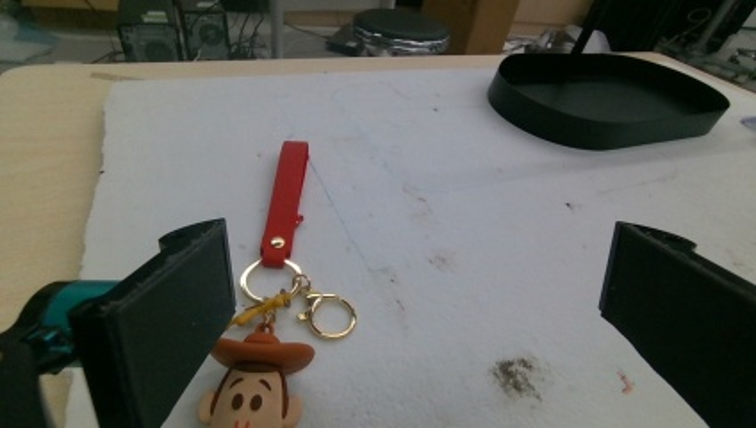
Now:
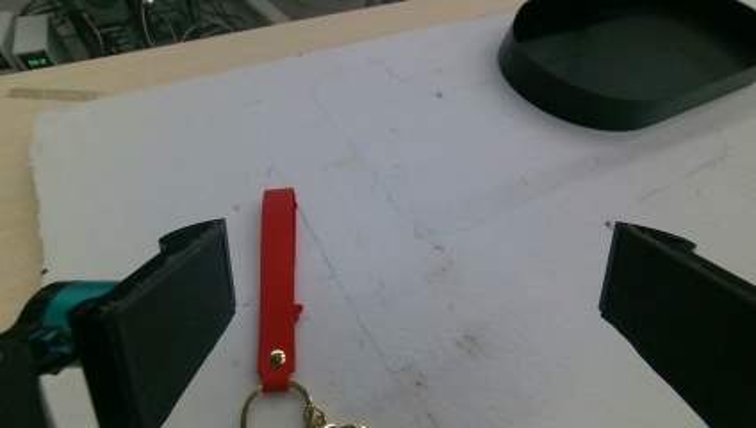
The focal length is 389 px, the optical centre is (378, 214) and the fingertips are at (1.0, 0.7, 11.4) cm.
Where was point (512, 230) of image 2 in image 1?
[485, 198]
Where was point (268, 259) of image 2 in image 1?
[280, 182]
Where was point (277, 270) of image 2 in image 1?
[286, 189]
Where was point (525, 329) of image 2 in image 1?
[488, 259]
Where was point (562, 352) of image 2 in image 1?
[518, 278]
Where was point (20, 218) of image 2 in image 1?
[90, 141]
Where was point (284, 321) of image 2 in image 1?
[287, 223]
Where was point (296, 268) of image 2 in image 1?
[302, 196]
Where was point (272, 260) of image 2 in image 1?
[284, 183]
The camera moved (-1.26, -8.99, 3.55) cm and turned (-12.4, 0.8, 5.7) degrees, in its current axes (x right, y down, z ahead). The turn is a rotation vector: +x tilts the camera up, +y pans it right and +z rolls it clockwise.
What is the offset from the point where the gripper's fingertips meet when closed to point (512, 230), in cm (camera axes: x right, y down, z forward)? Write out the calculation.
In image 1: (485, 198)
Lens distortion: small
Corrected for the turn = (485, 198) rotated by (12.4, -0.8, -5.7) degrees = (476, 101)
Disparity in y = 101 − 230 = -129 px
Pixels from centre = 101 − 214 = -113 px
Depth = (focal length × move down − pixels from centre × move ahead) ÷ disparity = (389 × (-8.99) − (-113) × 3.55) ÷ (-129) = (-3497.11 − (-401.15)) ÷ (-129) = -3095.96 ÷ (-129) = 24.0 cm
Right of the camera = (x − centre x) × depth ÷ focal length = (512 − 378) × 24.0 ÷ 389 = 8.3 cm
Down from the camera = (y − centre y) × depth ÷ focal length = (230 − 214) × 24.0 ÷ 389 = 1.0 cm
From the fingertips = (right, down, depth) − fingertips = (8.3, 1.0, 24.0) − (1.0, 0.7, 11.4) = (7.3, 0.3, 12.6) cm
Is that point where the fingertips would close? no
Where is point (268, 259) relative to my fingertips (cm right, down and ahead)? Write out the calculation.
In image 1: (280, 182)
Lens distortion: small
Corrected for the turn = (280, 182) rotated by (12.4, -0.8, -5.7) degrees = (263, 105)
Disparity in y = 105 − 259 = -154 px
Pixels from centre = 105 − 214 = -109 px
Depth = (focal length × move down − pixels from centre × move ahead) ÷ disparity = (389 × (-8.99) − (-109) × 3.55) ÷ (-154) = (-3497.11 − (-386.95)) ÷ (-154) = -3110.16 ÷ (-154) = 20.2 cm
Right of the camera = (x − centre x) × depth ÷ focal length = (268 − 378) × 20.2 ÷ 389 = -5.7 cm
Down from the camera = (y − centre y) × depth ÷ focal length = (259 − 214) × 20.2 ÷ 389 = 2.3 cm
From the fingertips = (right, down, depth) − fingertips = (-5.7, 2.3, 20.2) − (1.0, 0.7, 11.4) = (-6.7, 1.6, 8.8) cm
Is that point where the fingertips would close? no
